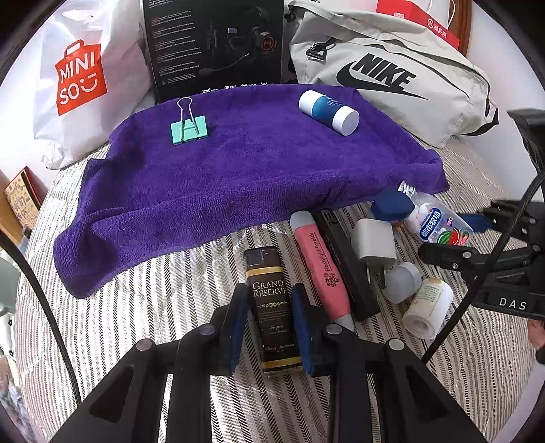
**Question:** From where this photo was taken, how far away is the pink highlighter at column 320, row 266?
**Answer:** It's about 12.4 cm away.

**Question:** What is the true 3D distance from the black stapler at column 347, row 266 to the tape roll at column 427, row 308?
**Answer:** Just about 6.0 cm.

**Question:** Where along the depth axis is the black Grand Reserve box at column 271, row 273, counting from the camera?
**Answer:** Close to 12.3 cm.

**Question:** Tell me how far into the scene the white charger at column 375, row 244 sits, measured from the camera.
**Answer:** I'd estimate 11.8 cm.

